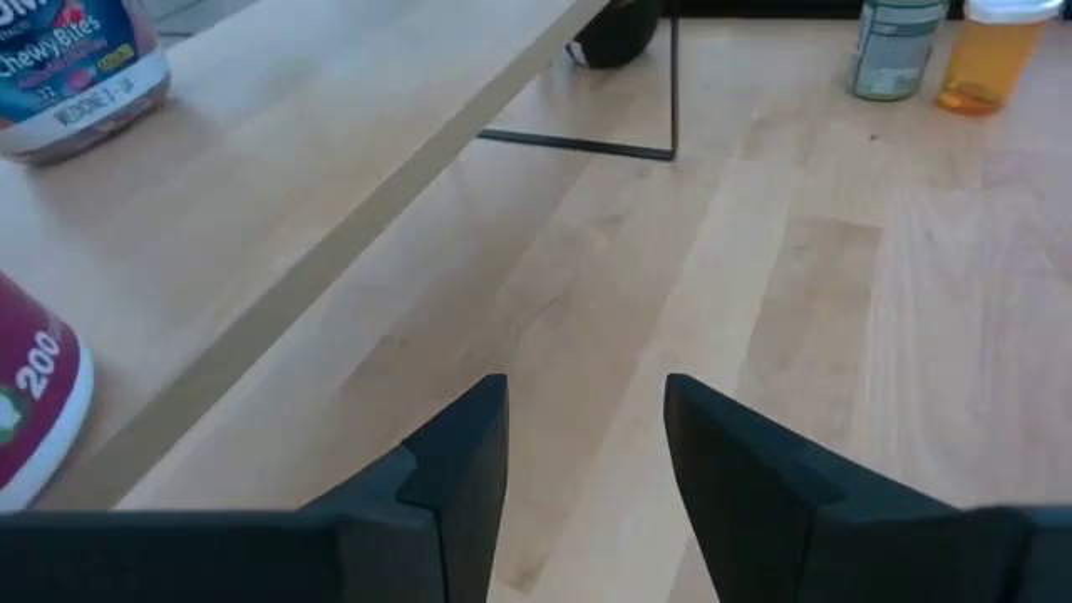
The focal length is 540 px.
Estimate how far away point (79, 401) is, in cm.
9.9
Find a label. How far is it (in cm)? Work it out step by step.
Pixel: (898, 27)
Opposite edges: (858, 40), (928, 54)
Size in the image = √((928 - 858)² + (54 - 40)²) = 71 px
True size ≈ 4.5 cm
Distance = focal length · true size / size in the image = 540 · 4.5 / 71 = 34.2 cm
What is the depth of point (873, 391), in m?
0.23
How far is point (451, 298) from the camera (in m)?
0.32
